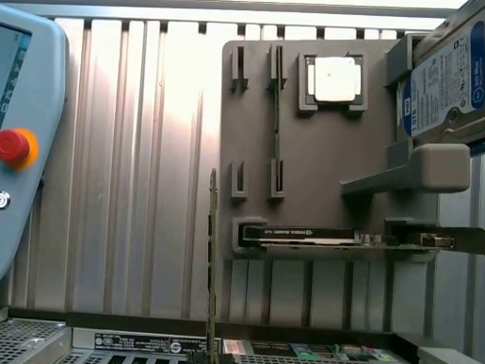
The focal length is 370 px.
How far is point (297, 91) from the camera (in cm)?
36.4
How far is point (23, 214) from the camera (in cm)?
34.1
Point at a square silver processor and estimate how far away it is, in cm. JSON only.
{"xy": [333, 75], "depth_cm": 35.0}
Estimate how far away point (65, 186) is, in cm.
37.8
